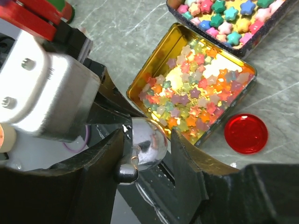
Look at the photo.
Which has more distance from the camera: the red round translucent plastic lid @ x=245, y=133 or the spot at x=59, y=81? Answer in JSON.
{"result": "red round translucent plastic lid @ x=245, y=133"}
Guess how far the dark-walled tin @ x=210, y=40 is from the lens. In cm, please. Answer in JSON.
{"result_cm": 30.4}
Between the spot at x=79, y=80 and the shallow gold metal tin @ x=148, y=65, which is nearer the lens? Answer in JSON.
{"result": "spot at x=79, y=80"}
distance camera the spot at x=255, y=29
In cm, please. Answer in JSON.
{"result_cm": 29.6}
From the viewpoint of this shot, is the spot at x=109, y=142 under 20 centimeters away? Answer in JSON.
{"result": true}
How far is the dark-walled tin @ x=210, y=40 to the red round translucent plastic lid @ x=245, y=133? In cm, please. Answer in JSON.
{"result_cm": 16.6}
